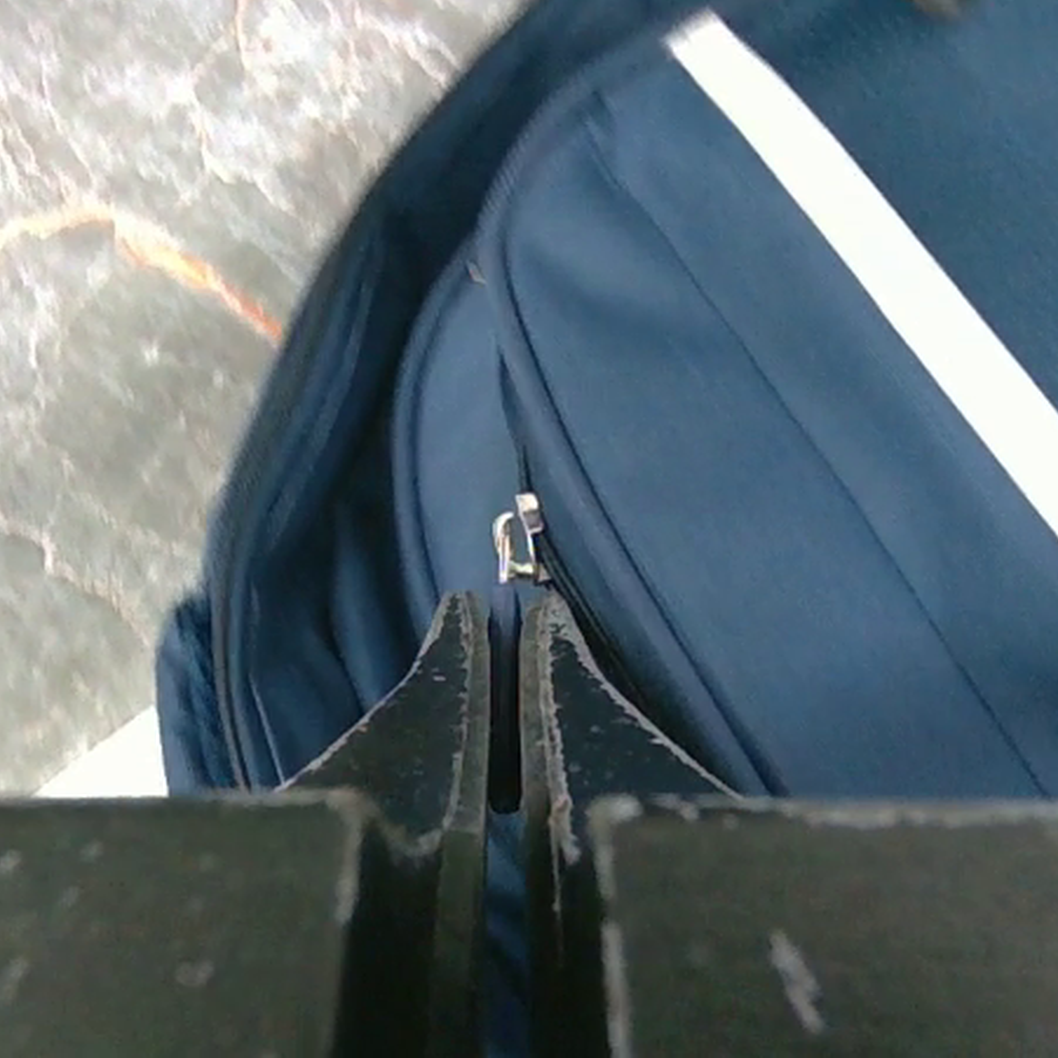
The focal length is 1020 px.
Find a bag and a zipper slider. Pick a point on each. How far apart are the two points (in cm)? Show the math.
Bag: pixel (951, 353), depth ≈ 15.3 cm
Zipper slider: pixel (514, 531), depth ≈ 16.5 cm
Difference in the image plane ≈ 7.2 cm
Depth difference = 16.5 - 15.3 = 1.2 cm
Distance = √(difference in the image plane² + depth difference²) = √(7.2² + 1.2²) = 7.3 cm
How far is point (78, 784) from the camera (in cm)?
25.6
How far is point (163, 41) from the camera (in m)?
0.29
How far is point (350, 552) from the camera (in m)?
0.19
